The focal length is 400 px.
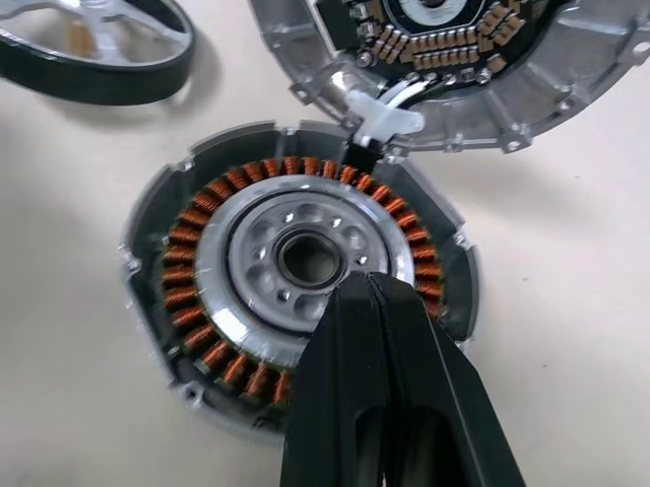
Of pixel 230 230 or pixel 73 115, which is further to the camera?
pixel 73 115

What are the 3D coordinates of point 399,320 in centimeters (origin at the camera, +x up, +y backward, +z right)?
(-1.4, -7.1, 1.4)

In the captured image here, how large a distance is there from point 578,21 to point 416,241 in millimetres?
67

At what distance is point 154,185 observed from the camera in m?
0.109

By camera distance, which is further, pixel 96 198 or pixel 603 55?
pixel 96 198

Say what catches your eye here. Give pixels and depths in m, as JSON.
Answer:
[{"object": "motor housing", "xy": [204, 294], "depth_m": 0.102}]

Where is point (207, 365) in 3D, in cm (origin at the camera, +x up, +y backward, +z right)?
(-2.9, -9.4, -2.7)

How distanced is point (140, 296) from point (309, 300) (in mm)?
42

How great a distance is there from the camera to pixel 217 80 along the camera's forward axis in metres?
0.178

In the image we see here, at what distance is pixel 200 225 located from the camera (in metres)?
0.114

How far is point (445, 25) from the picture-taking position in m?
0.101

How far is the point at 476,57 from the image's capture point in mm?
103

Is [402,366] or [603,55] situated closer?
[402,366]

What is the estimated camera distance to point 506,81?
10.4 centimetres

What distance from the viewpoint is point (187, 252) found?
110 mm

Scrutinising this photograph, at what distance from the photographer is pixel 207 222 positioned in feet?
0.376

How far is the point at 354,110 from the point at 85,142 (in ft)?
0.333

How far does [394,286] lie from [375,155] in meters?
0.061
